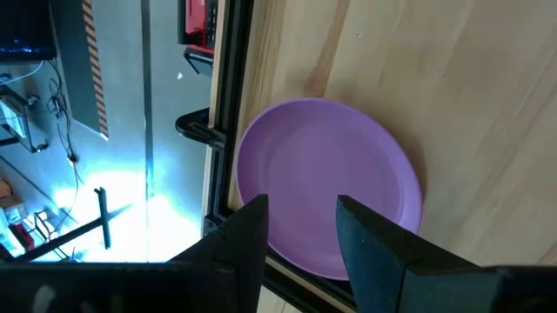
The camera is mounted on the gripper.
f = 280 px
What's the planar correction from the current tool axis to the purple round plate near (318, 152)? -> right 2.8 cm, down 3.8 cm
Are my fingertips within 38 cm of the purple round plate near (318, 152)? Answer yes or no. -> yes
